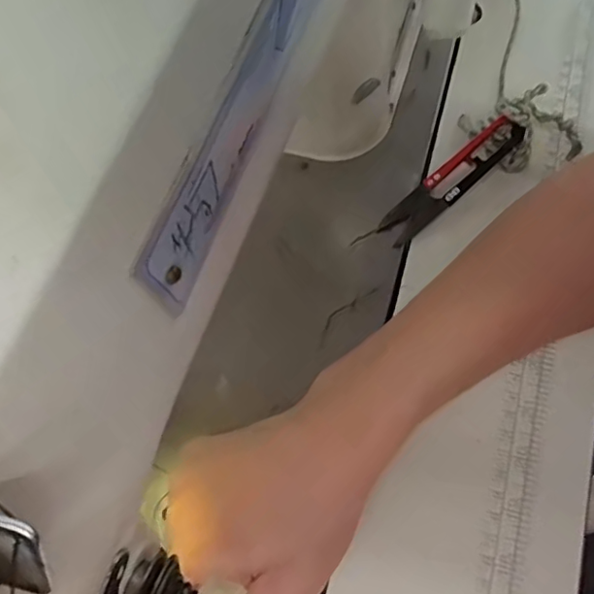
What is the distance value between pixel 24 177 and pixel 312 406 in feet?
0.615

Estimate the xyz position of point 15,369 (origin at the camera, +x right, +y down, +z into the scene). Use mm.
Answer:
(-44, 11, 94)

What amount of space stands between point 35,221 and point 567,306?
29.3cm

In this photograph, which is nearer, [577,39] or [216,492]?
[216,492]

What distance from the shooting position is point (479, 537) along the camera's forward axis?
0.277 m

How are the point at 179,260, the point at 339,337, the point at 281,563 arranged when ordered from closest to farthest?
the point at 179,260 → the point at 281,563 → the point at 339,337

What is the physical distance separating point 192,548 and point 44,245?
159 millimetres

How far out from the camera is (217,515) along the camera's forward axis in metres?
0.229

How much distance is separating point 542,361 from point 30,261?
0.268 meters

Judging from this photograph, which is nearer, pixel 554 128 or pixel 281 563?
pixel 281 563

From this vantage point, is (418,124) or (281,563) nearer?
(281,563)

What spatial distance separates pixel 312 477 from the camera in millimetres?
249

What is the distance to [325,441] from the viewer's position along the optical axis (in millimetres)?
258

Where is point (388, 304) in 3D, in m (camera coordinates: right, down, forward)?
(0.052, 0.004, 0.324)

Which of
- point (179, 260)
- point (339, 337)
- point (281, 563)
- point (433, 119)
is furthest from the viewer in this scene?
point (433, 119)

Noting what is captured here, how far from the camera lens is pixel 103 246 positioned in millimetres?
106

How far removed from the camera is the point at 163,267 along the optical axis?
122 mm

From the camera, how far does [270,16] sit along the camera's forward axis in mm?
142

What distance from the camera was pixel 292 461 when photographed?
0.249 meters

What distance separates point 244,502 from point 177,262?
141 mm

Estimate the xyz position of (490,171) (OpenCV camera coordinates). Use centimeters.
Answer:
(11.6, -7.5, 34.3)

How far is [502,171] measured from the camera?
0.344 metres
